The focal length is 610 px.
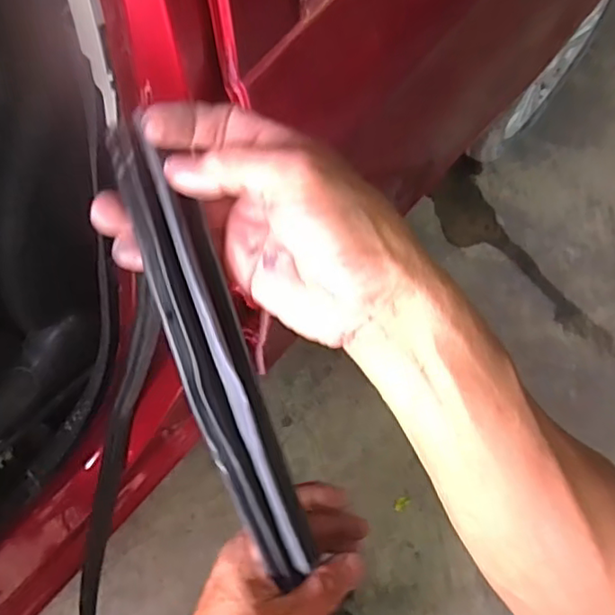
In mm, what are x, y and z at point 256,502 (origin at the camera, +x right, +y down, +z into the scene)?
(-27, 105, 327)

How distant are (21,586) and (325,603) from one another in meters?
0.78

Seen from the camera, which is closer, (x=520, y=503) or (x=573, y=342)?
(x=520, y=503)

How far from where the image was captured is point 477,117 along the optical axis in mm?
1216

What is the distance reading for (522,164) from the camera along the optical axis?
1.69 metres

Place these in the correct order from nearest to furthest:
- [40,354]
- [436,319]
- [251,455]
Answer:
1. [436,319]
2. [251,455]
3. [40,354]

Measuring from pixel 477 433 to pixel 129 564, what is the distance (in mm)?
1205

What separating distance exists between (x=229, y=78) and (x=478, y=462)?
365mm

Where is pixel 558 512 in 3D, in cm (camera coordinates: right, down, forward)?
(11.7, 9.6, 28.4)

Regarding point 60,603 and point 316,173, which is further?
point 60,603

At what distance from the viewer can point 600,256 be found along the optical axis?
159.8cm

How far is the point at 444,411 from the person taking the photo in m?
0.29

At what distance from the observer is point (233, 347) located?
0.30m

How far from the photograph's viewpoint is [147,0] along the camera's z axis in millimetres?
435

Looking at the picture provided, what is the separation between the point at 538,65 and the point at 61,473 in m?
1.15

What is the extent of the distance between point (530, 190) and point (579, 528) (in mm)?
1532

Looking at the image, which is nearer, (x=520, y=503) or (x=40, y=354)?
(x=520, y=503)

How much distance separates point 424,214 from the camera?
158.3 cm

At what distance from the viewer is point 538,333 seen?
1.51 metres

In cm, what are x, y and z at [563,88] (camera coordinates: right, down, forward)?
(73.2, -62.7, 173.9)

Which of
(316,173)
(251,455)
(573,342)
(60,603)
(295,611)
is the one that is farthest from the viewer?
(573,342)

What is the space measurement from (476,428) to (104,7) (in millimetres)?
386

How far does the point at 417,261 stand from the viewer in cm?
26.7
